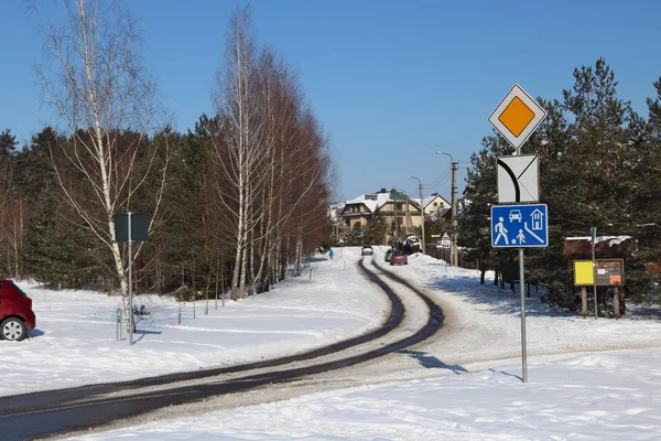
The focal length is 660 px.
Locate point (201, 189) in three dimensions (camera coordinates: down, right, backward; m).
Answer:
(-1.76, -7.25, -36.97)

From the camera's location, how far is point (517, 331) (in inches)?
816

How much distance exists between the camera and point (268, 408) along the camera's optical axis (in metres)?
8.73

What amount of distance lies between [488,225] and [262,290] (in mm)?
12363

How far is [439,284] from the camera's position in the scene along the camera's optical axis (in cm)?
4022

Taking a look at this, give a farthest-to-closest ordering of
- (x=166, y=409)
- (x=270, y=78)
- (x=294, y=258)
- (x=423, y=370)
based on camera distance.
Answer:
1. (x=294, y=258)
2. (x=270, y=78)
3. (x=423, y=370)
4. (x=166, y=409)

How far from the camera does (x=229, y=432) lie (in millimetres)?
7324

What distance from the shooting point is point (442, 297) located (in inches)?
1291

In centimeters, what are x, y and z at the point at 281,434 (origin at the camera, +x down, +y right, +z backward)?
(233, -53, -717)

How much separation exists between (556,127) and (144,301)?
864 inches

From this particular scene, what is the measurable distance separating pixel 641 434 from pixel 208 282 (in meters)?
29.1

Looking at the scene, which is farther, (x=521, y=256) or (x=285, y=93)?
(x=285, y=93)

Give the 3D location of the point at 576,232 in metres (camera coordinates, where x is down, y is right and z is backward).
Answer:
(0.41, 8.74, -23.42)

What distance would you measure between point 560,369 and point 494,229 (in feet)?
11.1

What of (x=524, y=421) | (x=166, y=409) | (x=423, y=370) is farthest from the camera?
(x=423, y=370)

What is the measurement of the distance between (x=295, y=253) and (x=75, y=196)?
34.6 m

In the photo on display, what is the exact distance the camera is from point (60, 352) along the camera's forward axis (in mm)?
15023

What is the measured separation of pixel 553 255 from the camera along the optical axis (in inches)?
948

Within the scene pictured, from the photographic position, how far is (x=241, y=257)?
1299 inches

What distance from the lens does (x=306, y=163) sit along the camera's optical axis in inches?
1499

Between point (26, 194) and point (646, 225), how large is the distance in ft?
239

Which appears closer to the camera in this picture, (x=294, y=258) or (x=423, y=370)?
(x=423, y=370)

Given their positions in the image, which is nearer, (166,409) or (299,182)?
(166,409)
